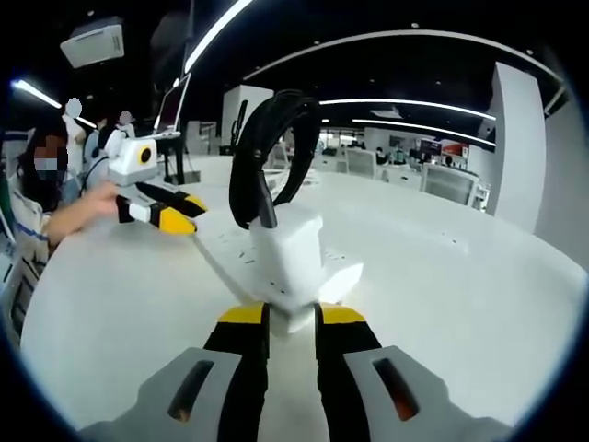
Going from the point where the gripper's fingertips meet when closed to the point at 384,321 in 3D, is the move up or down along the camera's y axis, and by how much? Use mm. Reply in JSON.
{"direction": "down", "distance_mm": 24}

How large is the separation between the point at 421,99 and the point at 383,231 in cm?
442.7

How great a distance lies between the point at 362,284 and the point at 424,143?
4906 mm

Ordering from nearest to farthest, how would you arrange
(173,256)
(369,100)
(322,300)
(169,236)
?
1. (322,300)
2. (173,256)
3. (169,236)
4. (369,100)

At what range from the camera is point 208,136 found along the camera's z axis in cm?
442.8

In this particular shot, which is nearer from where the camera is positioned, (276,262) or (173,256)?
(276,262)

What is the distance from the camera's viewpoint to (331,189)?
0.608m

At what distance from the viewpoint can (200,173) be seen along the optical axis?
67.40 inches

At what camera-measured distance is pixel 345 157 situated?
2.285 metres

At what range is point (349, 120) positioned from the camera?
14.471 ft

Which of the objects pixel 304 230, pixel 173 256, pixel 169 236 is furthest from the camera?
pixel 169 236

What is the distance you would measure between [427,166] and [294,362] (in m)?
1.426

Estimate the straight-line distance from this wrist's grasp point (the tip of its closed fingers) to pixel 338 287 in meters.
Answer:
0.025

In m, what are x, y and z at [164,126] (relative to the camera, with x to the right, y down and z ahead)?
(-0.530, -0.381, 0.595)

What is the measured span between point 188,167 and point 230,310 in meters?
1.890

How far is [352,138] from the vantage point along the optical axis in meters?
4.503

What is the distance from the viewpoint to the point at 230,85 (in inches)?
139.77

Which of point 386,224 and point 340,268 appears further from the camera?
point 386,224

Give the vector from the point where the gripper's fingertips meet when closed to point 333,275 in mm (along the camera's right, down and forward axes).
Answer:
(17, -16, 3)

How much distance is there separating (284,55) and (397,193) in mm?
3277

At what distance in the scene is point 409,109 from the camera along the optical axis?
340.8 cm

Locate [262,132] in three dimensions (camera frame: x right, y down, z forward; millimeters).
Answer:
(-15, -41, 84)

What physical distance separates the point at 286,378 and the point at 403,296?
0.421 ft

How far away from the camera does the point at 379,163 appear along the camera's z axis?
249.1 cm

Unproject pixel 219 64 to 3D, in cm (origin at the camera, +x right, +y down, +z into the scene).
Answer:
(-142.8, -297.6, 262.9)

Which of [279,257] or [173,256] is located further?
[173,256]

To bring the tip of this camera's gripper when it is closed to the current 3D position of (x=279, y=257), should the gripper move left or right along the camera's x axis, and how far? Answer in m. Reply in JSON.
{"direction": "left", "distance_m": 0.019}
